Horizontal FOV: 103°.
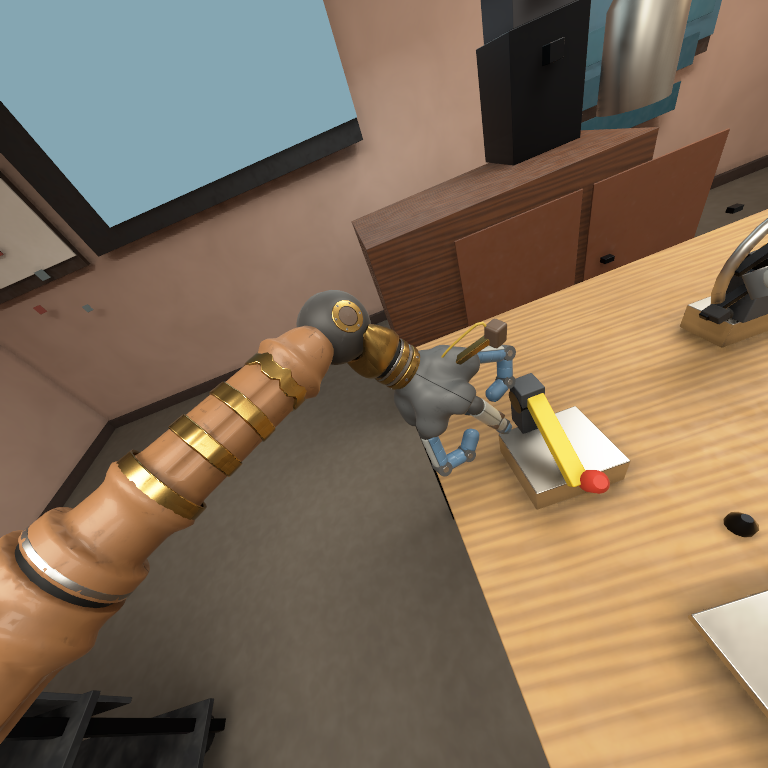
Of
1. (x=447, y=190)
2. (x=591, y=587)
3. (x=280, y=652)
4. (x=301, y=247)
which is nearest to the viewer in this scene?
(x=591, y=587)

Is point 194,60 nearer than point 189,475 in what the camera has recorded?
No

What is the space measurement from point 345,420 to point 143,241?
1.76 metres

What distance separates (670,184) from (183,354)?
3072mm

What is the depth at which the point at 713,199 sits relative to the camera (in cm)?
232.4

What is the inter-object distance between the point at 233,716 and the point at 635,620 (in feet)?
4.43

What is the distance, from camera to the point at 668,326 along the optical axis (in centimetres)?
60.0

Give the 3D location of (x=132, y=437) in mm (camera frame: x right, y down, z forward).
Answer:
(-2115, 450, 2555)

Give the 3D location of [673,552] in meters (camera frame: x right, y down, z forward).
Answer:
(0.344, 0.200, 0.361)

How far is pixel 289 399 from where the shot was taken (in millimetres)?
282

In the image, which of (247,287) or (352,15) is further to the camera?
(247,287)

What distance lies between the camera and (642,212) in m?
1.17

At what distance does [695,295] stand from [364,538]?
1.31 metres

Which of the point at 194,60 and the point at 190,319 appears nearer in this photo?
the point at 194,60

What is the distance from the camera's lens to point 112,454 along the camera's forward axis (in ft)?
8.08

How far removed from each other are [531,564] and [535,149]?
1.49 meters

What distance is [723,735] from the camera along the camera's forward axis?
0.27 m

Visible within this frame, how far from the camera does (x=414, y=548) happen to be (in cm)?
121.8

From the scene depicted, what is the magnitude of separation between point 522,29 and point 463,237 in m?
0.66

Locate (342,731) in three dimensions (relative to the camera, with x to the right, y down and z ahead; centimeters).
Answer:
(-12.5, 104.5, 91.4)

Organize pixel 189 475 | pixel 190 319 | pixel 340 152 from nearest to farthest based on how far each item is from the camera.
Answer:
pixel 189 475
pixel 340 152
pixel 190 319

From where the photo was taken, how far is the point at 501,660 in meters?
0.91

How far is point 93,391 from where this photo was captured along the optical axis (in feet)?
8.35
